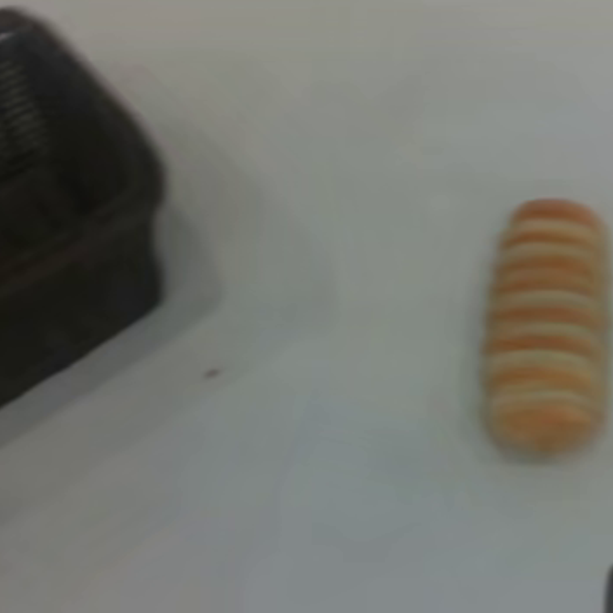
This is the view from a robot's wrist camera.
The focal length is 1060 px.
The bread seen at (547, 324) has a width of 6.3 centimeters.
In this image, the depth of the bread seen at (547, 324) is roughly 51.9 centimeters.
